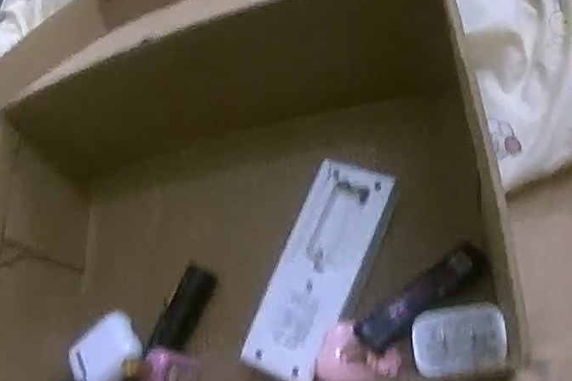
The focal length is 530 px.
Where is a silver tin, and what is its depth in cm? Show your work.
Pixel: (458, 337)
Endpoints: (454, 307), (464, 375)
Apparent size = √((464 - 454)² + (375 - 307)²) = 69 px
Real size ≈ 3.1 cm
Distance = focal length × real size / apparent size = 530 × 3.1 / 69 = 23.8 cm
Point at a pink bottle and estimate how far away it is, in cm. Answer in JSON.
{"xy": [168, 372], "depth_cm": 27.5}
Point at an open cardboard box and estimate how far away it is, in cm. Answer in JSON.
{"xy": [240, 60], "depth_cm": 27.6}
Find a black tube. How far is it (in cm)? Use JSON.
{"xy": [185, 308], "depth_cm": 30.4}
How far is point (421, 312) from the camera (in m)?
0.251
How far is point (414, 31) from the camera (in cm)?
25.9
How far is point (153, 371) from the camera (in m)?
0.272
